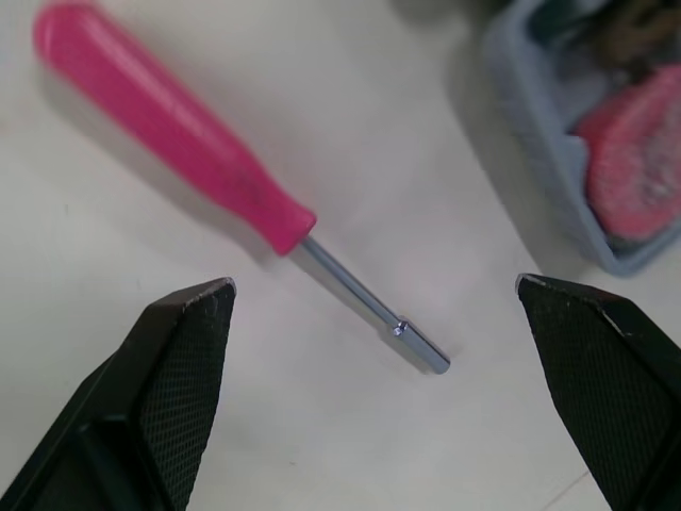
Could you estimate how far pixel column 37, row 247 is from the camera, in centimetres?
11.9
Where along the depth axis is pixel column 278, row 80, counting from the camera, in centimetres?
12.4
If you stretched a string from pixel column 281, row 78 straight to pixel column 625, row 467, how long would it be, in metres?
0.122
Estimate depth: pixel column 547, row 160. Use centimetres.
14.5
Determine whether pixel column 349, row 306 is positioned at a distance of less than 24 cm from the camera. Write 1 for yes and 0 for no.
1
